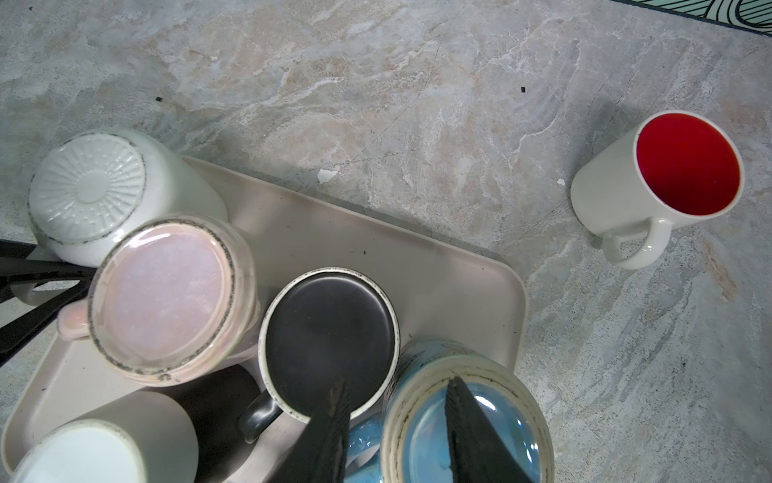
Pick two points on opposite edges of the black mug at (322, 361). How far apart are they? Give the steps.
Physical span: about 7.8 cm
Edges: (258, 345), (391, 378)
Span in the image = sqrt((391 - 258)^2 + (378 - 345)^2) = 137 px
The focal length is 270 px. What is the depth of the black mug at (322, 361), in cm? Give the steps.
Depth = focal length * physical span / span in the image = 270 * 7.8 / 137 = 15.4 cm
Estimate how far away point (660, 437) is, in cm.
24.1
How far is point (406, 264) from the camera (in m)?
0.266
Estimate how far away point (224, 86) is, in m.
0.303
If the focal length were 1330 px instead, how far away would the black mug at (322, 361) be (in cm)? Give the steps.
Depth = focal length * physical span / span in the image = 1330 * 7.8 / 137 = 75.7 cm
